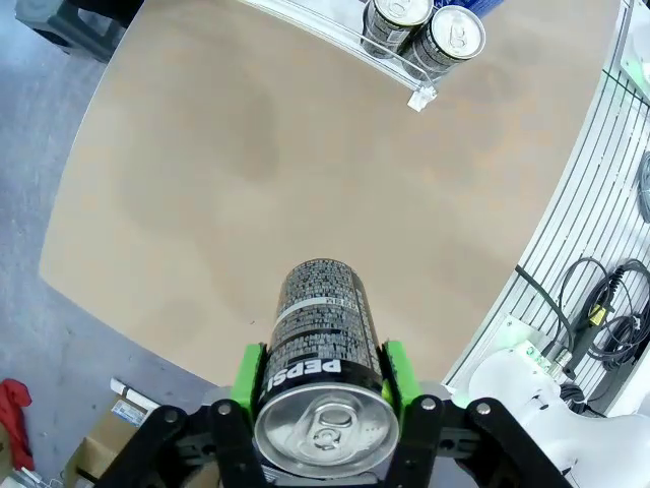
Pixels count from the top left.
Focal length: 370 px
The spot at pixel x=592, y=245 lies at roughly 60 centimetres from the camera.
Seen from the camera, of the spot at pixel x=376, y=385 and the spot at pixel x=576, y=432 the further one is the spot at pixel x=576, y=432.
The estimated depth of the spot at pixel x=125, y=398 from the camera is 141 centimetres.
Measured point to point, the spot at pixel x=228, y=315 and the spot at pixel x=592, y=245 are 68 centimetres apart.
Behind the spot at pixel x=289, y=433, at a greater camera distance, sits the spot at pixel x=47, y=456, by 141 centimetres.
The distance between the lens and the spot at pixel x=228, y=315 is 45 centimetres.
